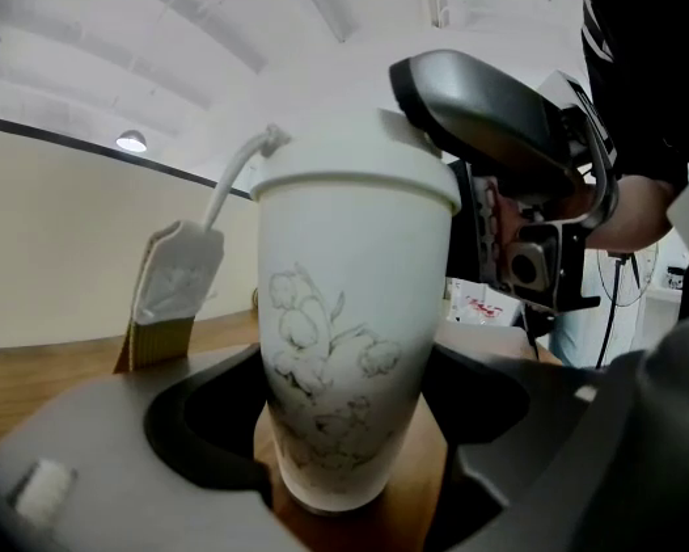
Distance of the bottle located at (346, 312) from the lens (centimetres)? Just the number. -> 7.1
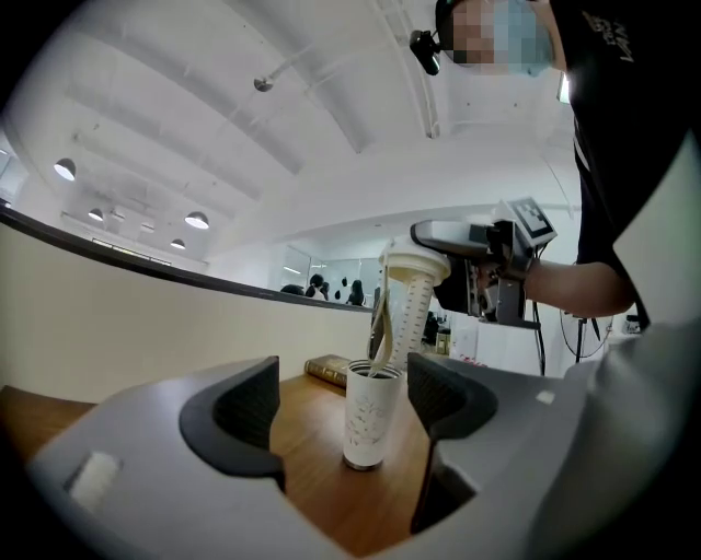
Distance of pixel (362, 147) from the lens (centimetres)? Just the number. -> 237.4
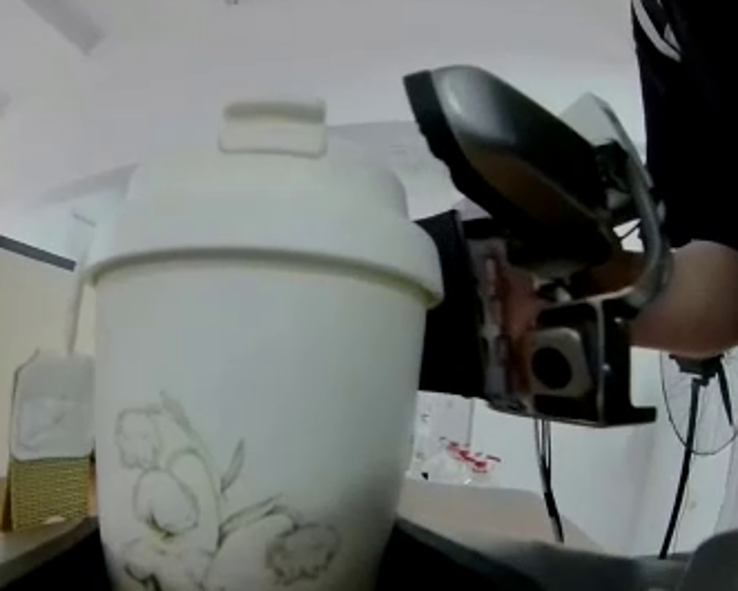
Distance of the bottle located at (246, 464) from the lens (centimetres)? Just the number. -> 5.8
